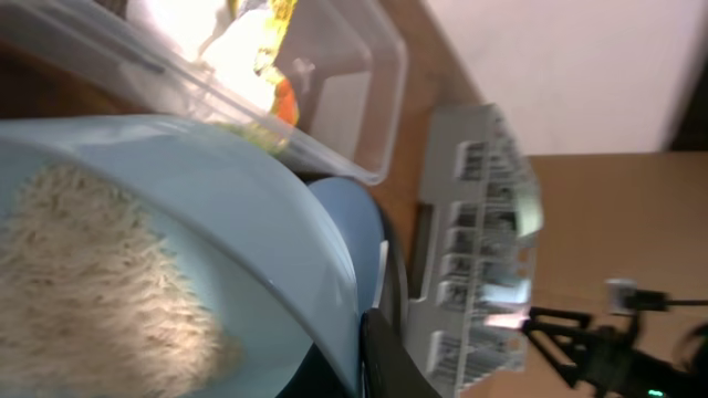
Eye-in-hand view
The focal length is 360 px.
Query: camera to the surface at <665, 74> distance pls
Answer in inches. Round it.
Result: 25 in
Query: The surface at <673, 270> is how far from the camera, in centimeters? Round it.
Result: 86 cm
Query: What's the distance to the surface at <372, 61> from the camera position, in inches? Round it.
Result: 13 in
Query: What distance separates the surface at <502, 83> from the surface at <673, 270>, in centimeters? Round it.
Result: 63 cm
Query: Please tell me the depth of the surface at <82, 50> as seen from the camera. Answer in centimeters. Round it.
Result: 20 cm
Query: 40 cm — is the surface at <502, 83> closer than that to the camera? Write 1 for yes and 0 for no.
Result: 0
